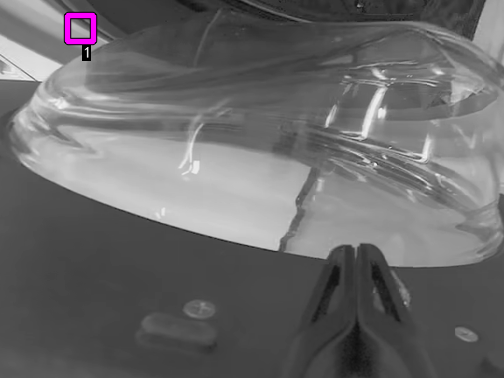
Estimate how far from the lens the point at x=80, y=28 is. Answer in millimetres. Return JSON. {"answer_mm": 370}
